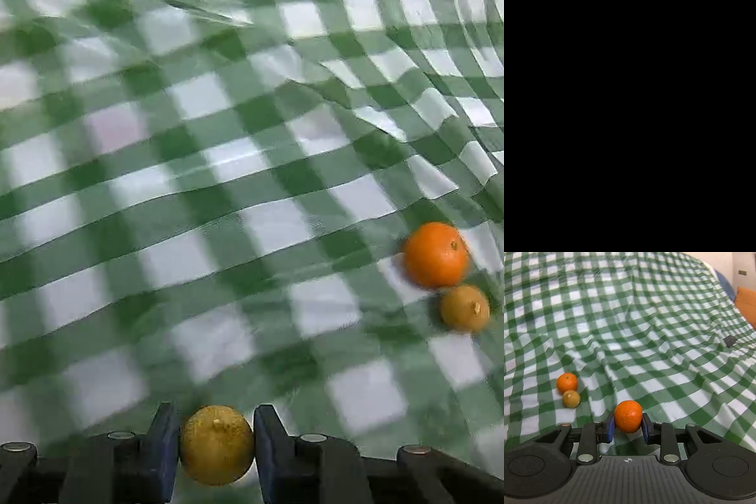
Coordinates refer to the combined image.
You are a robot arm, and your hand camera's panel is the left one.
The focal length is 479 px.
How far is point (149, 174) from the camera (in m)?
0.294
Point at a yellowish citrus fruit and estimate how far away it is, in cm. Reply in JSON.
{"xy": [217, 454], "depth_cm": 12.3}
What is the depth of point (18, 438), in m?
0.214
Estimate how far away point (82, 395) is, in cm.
22.6
